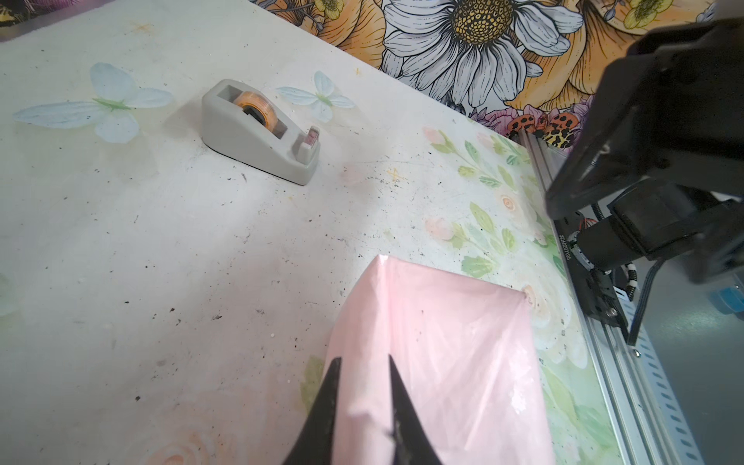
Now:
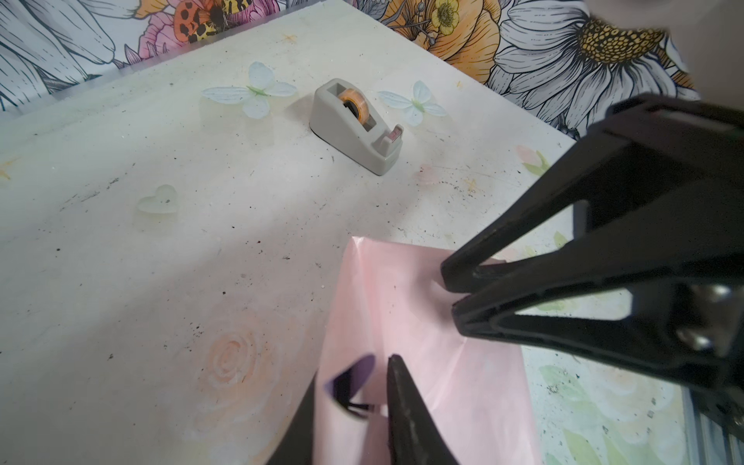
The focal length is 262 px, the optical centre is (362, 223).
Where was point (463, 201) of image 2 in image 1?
[392, 193]
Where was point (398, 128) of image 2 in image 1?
[313, 130]
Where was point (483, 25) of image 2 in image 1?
[367, 9]
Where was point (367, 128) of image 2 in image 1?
[279, 135]
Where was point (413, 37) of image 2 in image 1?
[298, 22]
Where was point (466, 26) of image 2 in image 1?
[352, 10]
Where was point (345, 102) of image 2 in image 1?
[245, 109]
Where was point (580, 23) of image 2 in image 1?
[451, 8]
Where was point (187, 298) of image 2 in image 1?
[77, 432]
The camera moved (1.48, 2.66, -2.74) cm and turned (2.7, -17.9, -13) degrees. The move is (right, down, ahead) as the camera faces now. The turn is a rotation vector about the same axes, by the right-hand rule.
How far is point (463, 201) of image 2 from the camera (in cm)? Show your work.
Same point in image 1: (392, 193)
Lens distortion: small
With the camera's turn undone = (392, 193) rotated by (-2.7, 17.9, 13) degrees = (485, 221)
Disparity in x = 485 - 463 = 22 px
Pixels from centre = 485 - 362 = 123 px
Depth = (focal length * move right - pixels from centre * move ahead) / disparity = (262 * 1.48 - 123 * (-2.74)) / 22 = (387.76 - (-337.02)) / 22 = 724.78 / 22 = 32.9 cm
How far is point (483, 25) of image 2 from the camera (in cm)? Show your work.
Same point in image 1: (367, 9)
Lens distortion: small, but non-square pixels can throw off triangulation
Estimated depth: about 50.8 cm
